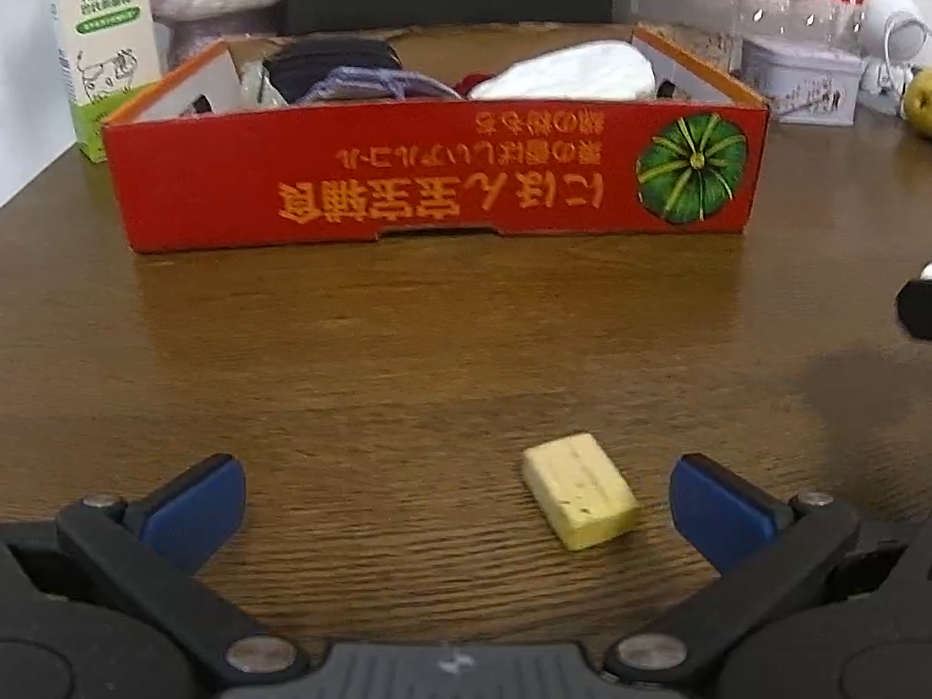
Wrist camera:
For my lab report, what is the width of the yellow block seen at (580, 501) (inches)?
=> 1.0 in.
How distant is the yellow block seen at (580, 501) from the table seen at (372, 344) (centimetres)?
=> 11.3 cm.
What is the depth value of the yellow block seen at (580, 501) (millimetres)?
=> 169 mm.
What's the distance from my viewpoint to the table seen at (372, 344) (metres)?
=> 0.254 m.
